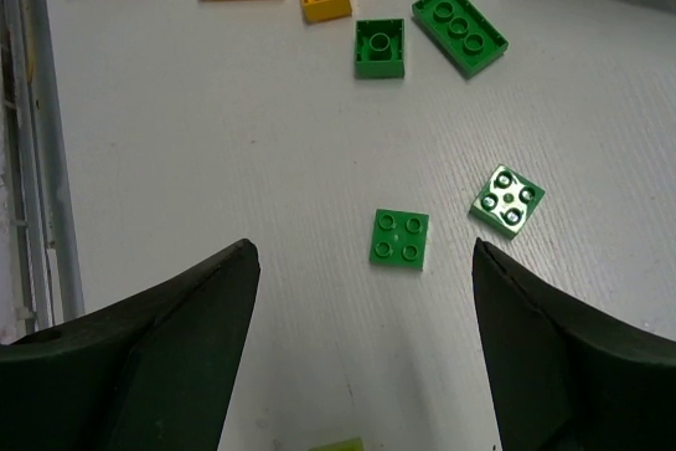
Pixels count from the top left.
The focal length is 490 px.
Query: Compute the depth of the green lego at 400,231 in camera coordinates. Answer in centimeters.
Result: Maybe 28.8cm.
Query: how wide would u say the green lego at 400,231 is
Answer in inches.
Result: I'd put it at 1.2in.
